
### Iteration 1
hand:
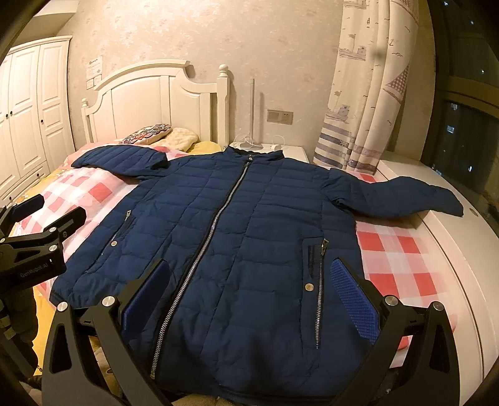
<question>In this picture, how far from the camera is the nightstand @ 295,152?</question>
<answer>Roughly 46.7 inches.</answer>
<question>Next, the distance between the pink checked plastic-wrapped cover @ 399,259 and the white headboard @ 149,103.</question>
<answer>Roughly 66.0 inches.</answer>
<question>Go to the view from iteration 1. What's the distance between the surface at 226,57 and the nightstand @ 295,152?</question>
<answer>Roughly 32.2 inches.</answer>

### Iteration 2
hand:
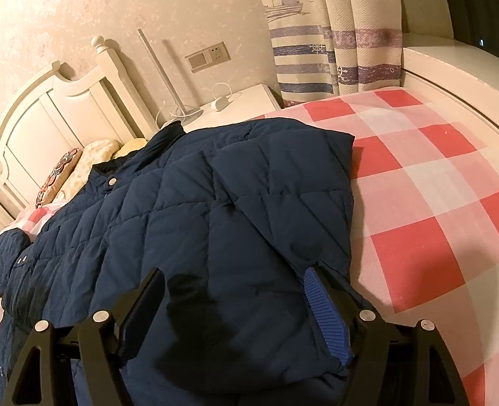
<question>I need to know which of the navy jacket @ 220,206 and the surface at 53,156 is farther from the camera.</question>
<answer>The surface at 53,156.</answer>
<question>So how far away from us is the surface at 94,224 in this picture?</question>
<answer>Roughly 8.0 inches.</answer>

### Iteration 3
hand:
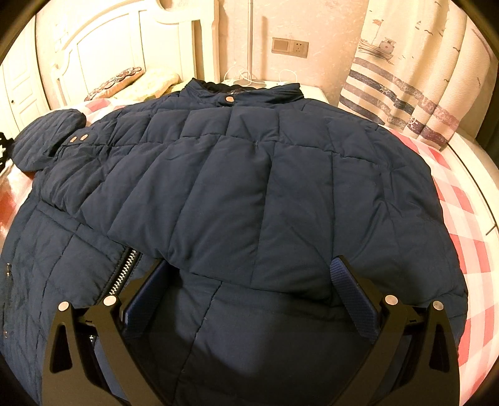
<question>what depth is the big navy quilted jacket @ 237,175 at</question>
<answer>Roughly 5.1 inches.</answer>
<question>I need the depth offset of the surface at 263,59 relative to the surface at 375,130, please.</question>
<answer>Roughly 21.9 inches.</answer>
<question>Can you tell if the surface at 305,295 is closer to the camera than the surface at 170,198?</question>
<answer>Yes.</answer>
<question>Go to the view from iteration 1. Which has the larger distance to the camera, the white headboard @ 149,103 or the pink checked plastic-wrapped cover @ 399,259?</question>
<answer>The white headboard.</answer>

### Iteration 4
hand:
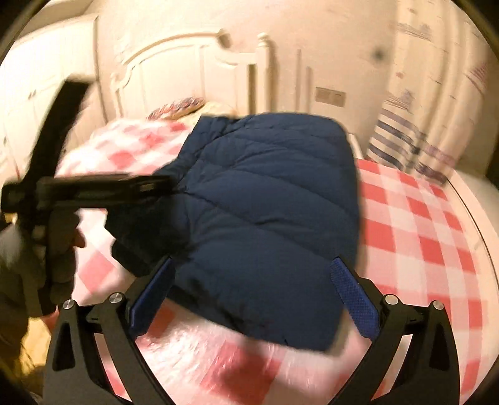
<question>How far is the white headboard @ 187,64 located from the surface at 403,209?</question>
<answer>Roughly 54.9 inches.</answer>
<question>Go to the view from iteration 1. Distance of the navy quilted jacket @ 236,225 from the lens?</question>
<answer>Roughly 13.4 inches.</answer>
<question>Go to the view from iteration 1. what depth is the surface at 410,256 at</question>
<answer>Roughly 11.7 inches.</answer>
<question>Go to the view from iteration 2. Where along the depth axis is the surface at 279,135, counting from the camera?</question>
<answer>Roughly 7.5 inches.</answer>
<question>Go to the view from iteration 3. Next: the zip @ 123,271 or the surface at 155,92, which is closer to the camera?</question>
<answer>The zip @ 123,271.</answer>
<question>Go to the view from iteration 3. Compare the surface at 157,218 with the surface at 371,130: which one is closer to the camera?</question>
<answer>The surface at 157,218.</answer>
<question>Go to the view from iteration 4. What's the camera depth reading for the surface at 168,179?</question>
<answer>Roughly 6.8 inches.</answer>
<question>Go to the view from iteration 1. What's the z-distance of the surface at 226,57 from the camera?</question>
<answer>Roughly 39.7 inches.</answer>
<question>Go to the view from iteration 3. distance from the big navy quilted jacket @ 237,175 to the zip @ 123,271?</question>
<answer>Roughly 4.1 inches.</answer>
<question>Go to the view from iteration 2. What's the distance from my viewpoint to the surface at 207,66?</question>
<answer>Roughly 32.9 inches.</answer>
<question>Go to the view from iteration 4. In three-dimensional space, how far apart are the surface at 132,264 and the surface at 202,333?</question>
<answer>Roughly 4.4 inches.</answer>
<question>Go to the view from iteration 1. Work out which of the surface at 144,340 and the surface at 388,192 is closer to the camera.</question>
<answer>The surface at 144,340.</answer>
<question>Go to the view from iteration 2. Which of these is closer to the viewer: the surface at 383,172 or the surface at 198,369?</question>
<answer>The surface at 198,369.</answer>
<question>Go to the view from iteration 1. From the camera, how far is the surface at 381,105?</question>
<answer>Roughly 18.4 inches.</answer>
